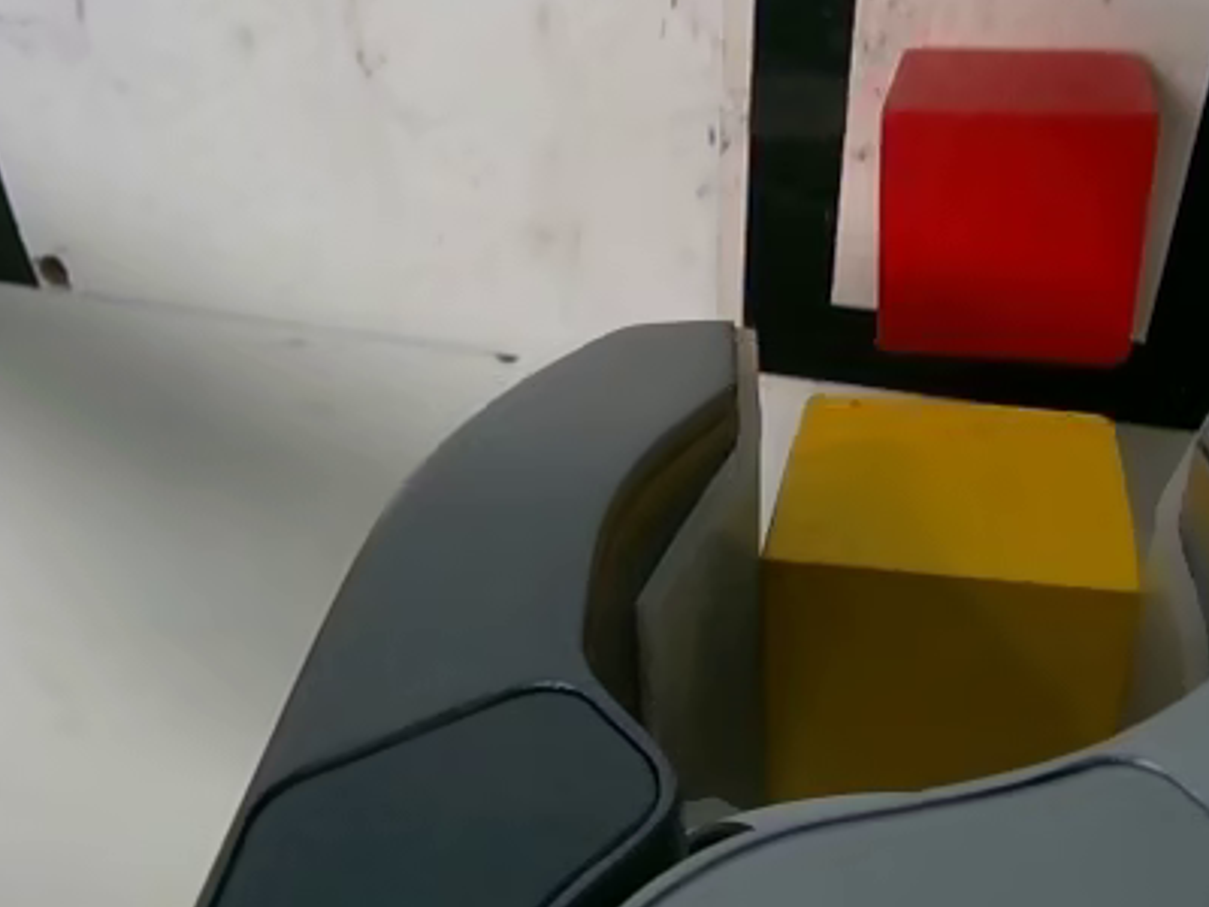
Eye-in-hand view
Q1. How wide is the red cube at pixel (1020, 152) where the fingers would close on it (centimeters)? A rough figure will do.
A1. Looks like 4 centimeters.

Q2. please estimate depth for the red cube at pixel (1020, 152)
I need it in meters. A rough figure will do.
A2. About 0.17 meters.

